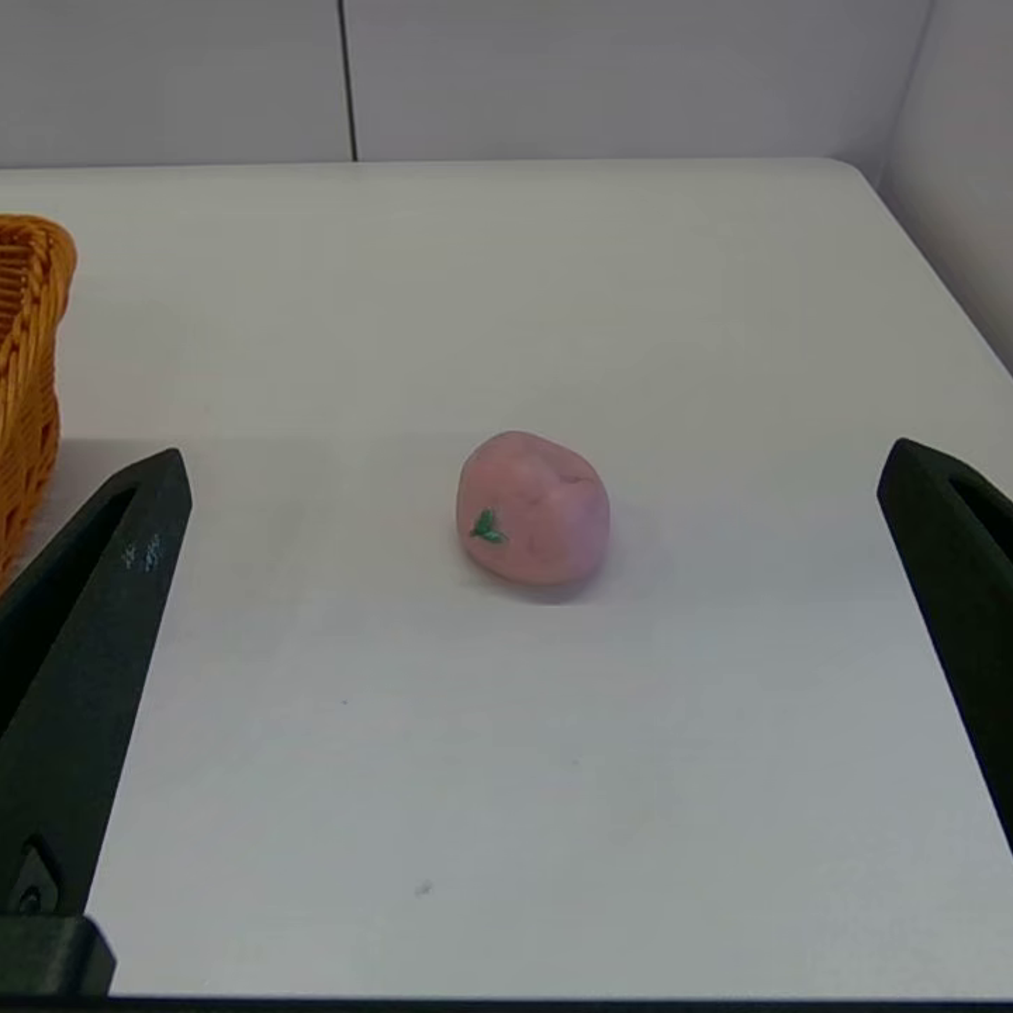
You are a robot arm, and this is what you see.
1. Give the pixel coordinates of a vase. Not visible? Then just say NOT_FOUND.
NOT_FOUND
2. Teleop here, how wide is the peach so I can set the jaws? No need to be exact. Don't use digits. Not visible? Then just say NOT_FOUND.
fifty-six millimetres
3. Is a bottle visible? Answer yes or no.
no
